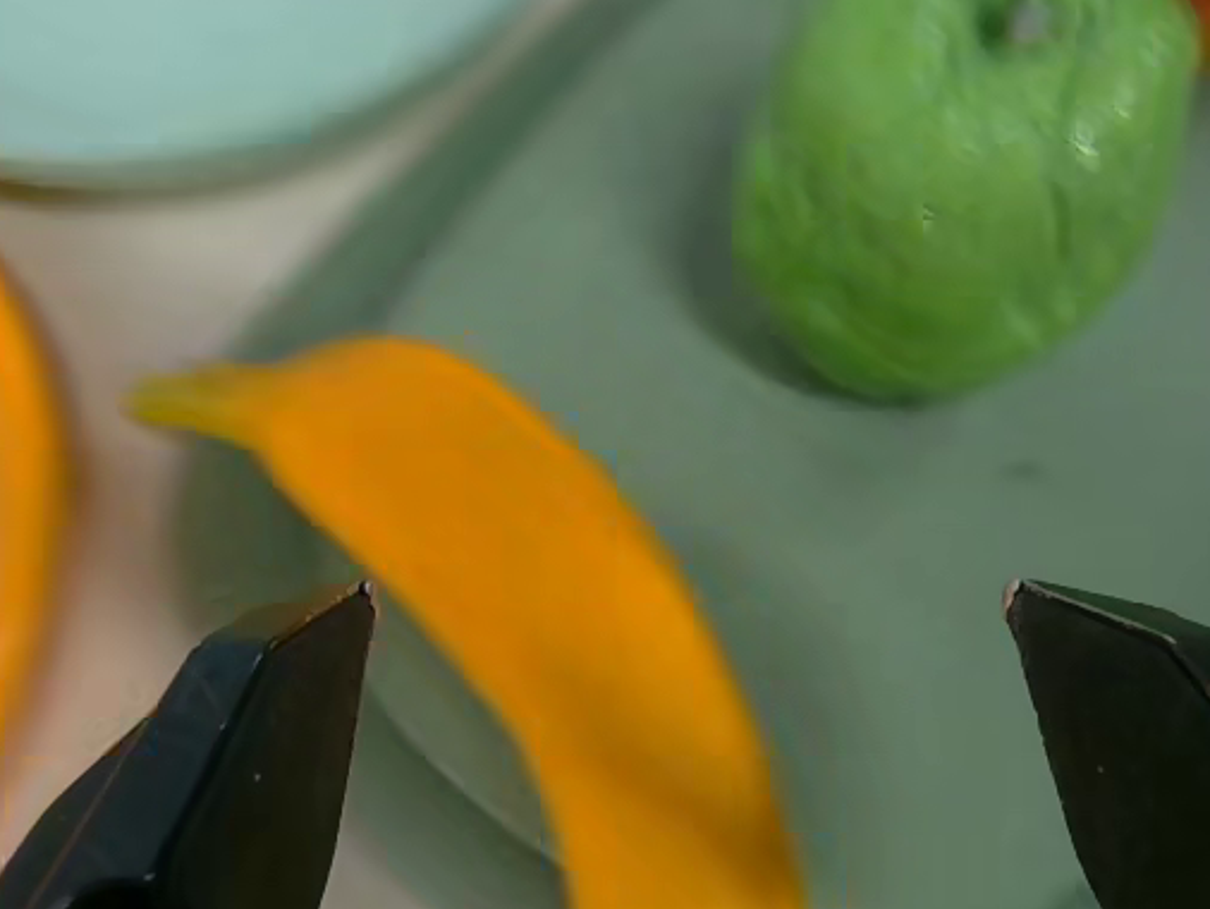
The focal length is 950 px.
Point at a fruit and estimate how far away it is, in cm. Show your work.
Location: (964, 151)
Opposite edges: (737, 193), (1168, 193)
Apparent span = 1168 - 737 = 431 px
Actual span ≈ 6.3 cm
Distance from the camera = focal length * actual span / apparent span = 950 * 6.3 / 431 = 13.9 cm
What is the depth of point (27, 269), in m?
0.180
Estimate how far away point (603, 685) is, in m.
0.126
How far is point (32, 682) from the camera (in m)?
0.155
